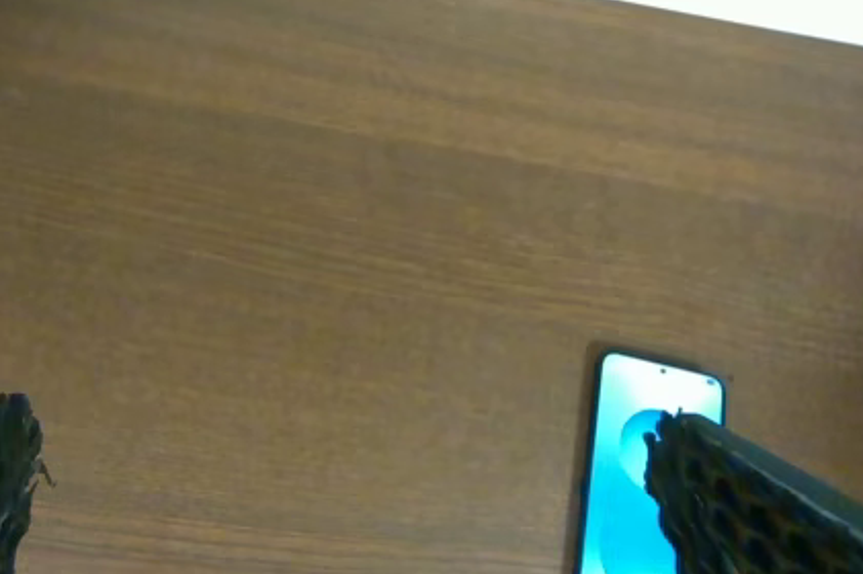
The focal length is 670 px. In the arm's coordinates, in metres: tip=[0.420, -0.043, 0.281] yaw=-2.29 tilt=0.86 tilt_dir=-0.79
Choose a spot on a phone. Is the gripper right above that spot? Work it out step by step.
Phone: at (646, 388)
Where the gripper would land: (313, 475)
Error right in the picture ≈ 0.191 m
Error up in the picture ≈ 0.048 m
Picture right, in the arm's axes = (cos(yaw), sin(yaw)) = (cos(-2.29), sin(-2.29)) = (-0.659, -0.752)
Picture up, in the arm's axes = (-sin(yaw), cos(yaw)) = (0.752, -0.659)
Move = error right × picture right + error up × picture up = 0.191 × (-0.659, -0.752) + 0.048 × (0.752, -0.659) = (-0.090, -0.175) m
Target = tip + move = (0.420, -0.043) + (-0.090, -0.175) = (0.330, -0.218) m
Length of the move = √((-0.090)² + (-0.175)²) = 0.197 m
Lined up (within 0.02 m)? 0.197 ≥ 0.02, so no
